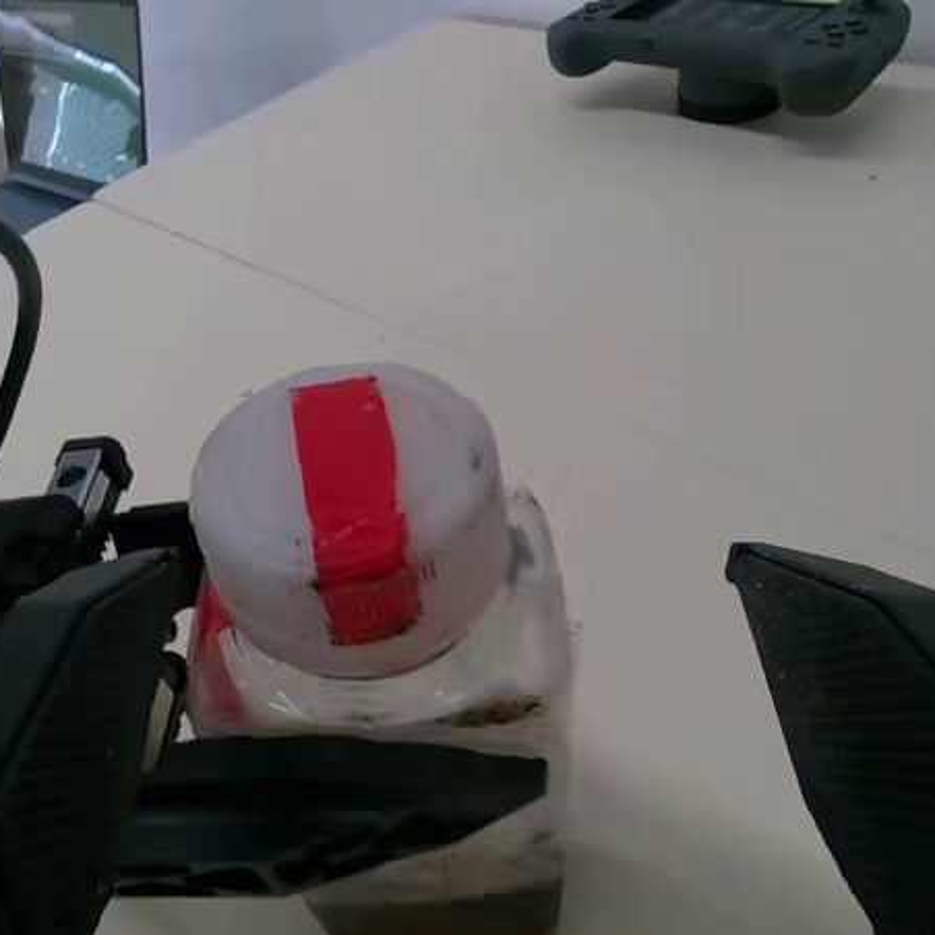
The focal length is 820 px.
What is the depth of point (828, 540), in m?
0.27
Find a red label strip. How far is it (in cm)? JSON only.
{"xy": [340, 418], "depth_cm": 9.6}
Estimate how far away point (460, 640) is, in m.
0.10
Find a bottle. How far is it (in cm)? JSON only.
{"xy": [381, 598], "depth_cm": 8.9}
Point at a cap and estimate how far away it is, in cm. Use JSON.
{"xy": [350, 522], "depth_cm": 8.7}
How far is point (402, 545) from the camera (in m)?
0.09
